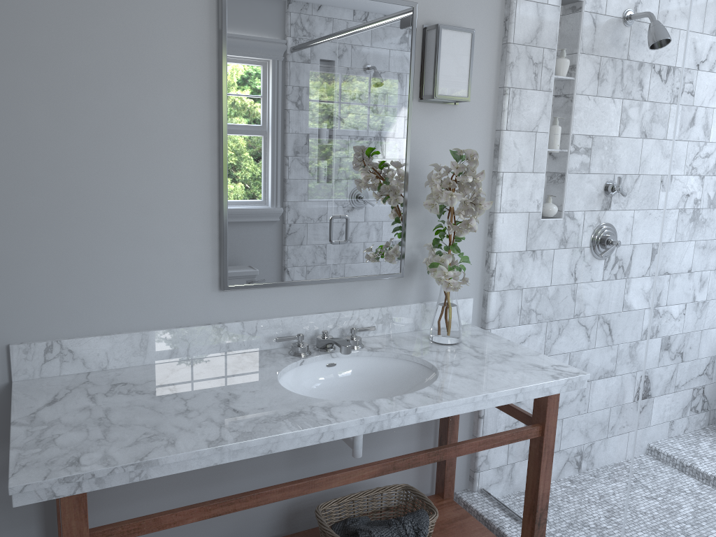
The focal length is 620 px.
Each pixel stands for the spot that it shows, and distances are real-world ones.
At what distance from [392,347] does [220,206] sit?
30.5 inches

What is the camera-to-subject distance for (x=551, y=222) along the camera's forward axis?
199 inches

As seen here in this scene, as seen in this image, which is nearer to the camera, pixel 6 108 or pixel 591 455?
pixel 6 108

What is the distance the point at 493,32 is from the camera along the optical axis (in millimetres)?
2363

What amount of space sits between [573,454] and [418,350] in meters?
2.89

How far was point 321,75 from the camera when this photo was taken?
6.71ft

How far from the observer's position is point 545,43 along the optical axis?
568cm

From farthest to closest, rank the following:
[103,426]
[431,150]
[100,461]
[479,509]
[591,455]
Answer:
[591,455]
[479,509]
[431,150]
[103,426]
[100,461]

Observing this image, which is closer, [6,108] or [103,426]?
[103,426]

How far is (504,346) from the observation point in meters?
2.27

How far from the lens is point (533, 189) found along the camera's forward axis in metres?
5.25

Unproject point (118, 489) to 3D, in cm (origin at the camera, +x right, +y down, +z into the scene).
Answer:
(-77, 71, 201)

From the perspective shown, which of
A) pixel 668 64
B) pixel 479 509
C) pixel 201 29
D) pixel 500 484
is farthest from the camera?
pixel 668 64

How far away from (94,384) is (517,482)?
378 centimetres

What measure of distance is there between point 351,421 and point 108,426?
1.98 feet

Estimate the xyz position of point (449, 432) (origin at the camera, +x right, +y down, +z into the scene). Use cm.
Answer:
(37, 66, 250)

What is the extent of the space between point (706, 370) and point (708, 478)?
0.89 m

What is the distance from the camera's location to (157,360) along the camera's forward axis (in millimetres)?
1967

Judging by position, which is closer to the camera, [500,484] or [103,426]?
[103,426]

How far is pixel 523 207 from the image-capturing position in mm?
5245

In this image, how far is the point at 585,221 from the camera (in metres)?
4.94

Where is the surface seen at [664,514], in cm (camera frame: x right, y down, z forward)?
(188, 151, 380)

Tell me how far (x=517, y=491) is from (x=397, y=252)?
3185 millimetres
